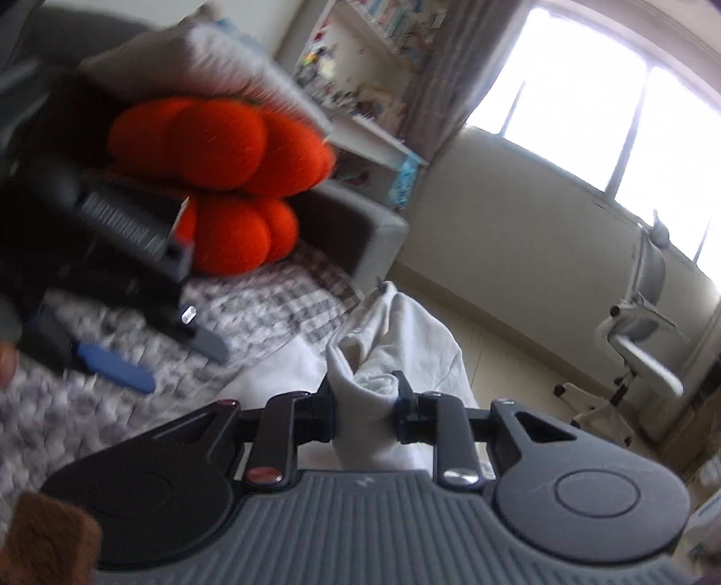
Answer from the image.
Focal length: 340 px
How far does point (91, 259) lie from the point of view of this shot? about 0.3 feet
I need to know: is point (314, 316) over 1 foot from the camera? yes
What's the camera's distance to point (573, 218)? about 5.4 feet
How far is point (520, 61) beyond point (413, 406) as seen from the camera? about 4.8 feet
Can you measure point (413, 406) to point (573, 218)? about 6.7 feet
